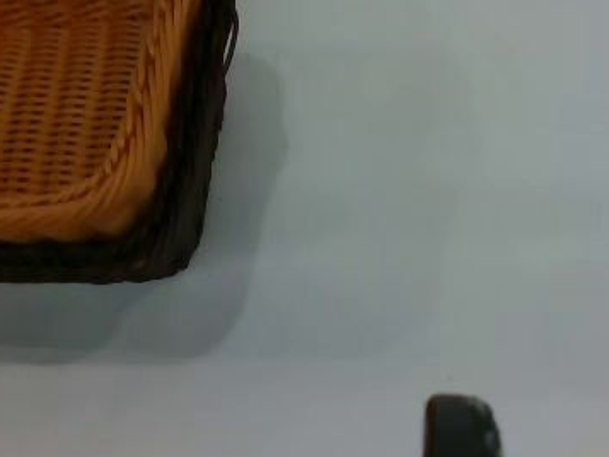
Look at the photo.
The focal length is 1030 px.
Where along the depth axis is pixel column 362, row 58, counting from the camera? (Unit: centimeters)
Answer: 59.3 centimeters
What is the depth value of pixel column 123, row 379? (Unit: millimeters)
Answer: 522 millimeters
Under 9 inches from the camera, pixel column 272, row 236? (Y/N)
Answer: N
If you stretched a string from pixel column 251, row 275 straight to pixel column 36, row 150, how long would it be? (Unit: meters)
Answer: 0.137 meters
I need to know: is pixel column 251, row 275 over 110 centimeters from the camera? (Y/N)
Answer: N
